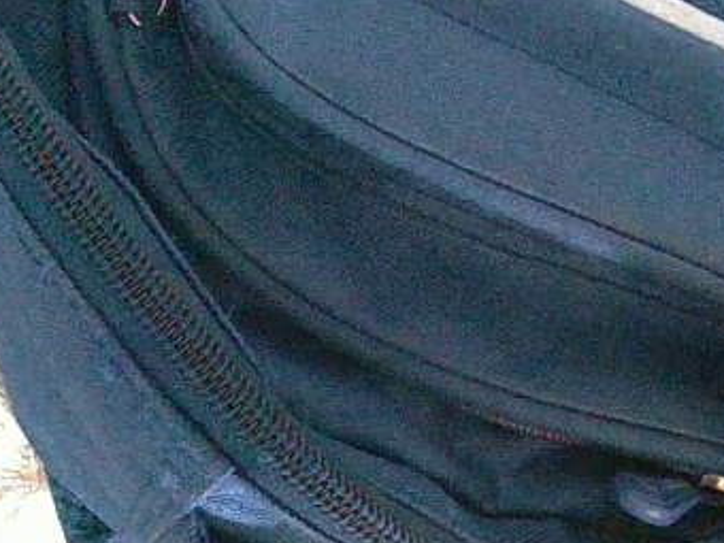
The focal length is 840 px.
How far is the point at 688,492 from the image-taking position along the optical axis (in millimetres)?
178

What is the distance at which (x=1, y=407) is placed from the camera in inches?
7.20

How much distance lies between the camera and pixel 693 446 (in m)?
0.17

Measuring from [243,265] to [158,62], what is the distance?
40mm

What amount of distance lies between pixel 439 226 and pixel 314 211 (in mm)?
24

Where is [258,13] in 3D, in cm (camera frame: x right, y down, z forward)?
(-1.8, -4.7, 15.9)

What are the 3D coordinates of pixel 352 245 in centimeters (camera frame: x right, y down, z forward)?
(-0.1, -0.5, 16.0)

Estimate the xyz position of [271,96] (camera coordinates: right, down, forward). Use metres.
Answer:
(-0.016, -0.031, 0.156)

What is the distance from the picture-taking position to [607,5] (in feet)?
0.58

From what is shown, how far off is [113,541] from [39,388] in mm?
39

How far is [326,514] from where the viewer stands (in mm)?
143

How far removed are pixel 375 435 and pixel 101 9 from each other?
94mm

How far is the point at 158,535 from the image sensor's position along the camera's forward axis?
0.15m

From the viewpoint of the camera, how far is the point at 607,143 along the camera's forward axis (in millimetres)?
169

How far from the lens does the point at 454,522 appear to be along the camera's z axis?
0.542 ft

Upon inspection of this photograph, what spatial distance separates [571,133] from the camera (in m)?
0.17
